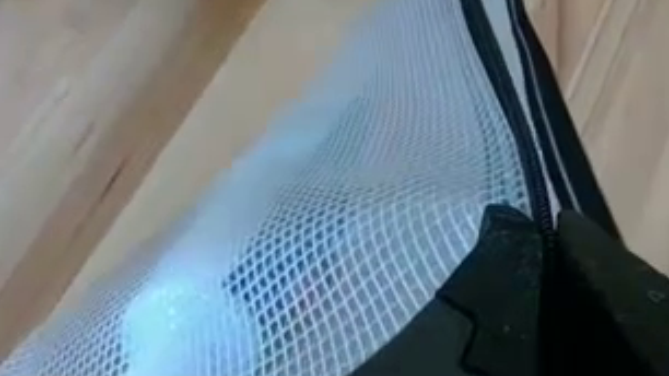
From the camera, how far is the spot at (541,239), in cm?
9.1 cm

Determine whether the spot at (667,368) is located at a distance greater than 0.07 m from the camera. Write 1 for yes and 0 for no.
0

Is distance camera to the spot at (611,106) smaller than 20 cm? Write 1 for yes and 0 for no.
0

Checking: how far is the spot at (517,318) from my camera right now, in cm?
7.0 cm

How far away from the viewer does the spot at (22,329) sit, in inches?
12.7 in

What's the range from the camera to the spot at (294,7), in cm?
37.5 cm

